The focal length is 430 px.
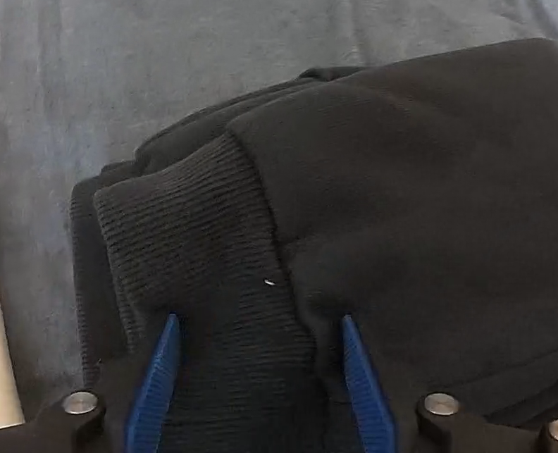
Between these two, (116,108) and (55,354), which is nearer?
(55,354)

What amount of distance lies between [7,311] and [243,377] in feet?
0.30

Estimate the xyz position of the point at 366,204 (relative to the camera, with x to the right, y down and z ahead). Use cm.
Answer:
(2.5, -0.6, 12.1)

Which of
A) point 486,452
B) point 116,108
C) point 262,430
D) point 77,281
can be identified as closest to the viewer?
point 486,452

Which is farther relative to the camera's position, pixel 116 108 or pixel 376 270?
pixel 116 108

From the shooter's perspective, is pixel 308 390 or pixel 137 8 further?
pixel 137 8

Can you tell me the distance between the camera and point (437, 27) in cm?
25.7

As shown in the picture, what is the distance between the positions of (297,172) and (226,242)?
2.7cm

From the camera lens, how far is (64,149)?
0.536 feet

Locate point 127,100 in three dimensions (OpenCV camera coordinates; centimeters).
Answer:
(-6.7, -5.6, 18.0)

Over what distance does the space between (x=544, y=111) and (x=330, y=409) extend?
15.4 centimetres

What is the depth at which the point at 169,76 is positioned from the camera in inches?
7.49

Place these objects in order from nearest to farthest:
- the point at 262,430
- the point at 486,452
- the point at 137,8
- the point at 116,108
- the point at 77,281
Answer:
the point at 486,452 < the point at 262,430 < the point at 77,281 < the point at 116,108 < the point at 137,8

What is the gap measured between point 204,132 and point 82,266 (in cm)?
6.0

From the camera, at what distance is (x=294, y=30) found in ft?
0.73

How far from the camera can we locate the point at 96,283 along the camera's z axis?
131 millimetres

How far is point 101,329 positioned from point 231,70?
0.442ft

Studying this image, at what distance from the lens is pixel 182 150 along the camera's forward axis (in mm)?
136

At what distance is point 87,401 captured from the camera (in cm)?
7.2

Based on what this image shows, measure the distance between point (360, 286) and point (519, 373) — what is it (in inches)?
2.74

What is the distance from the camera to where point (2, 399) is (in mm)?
111

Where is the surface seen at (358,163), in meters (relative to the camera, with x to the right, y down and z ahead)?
(0.023, -0.018, 0.124)

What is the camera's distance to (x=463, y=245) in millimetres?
127
